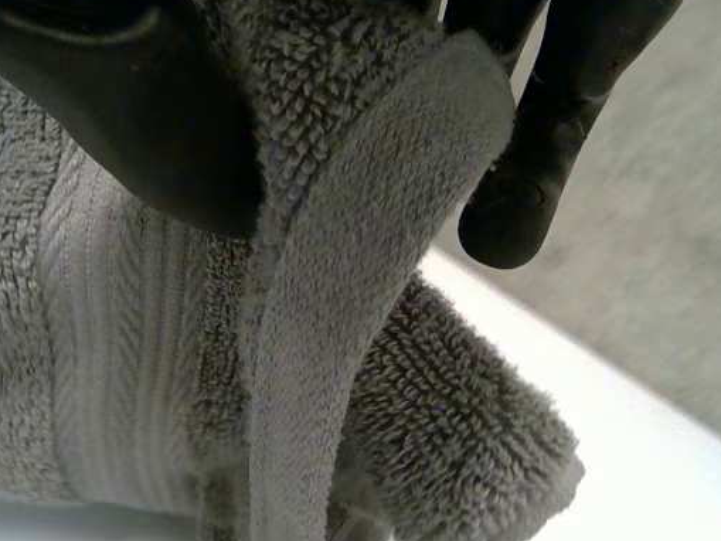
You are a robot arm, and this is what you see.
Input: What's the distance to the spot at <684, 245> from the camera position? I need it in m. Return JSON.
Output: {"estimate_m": 0.595}
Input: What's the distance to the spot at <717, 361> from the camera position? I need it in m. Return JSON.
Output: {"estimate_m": 0.599}
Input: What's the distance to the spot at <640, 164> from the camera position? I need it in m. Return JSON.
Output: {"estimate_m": 0.600}
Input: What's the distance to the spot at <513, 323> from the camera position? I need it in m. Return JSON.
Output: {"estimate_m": 0.623}
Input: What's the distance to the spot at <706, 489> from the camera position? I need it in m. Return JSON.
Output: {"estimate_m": 0.494}
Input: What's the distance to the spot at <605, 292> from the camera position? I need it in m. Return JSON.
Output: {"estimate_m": 0.636}
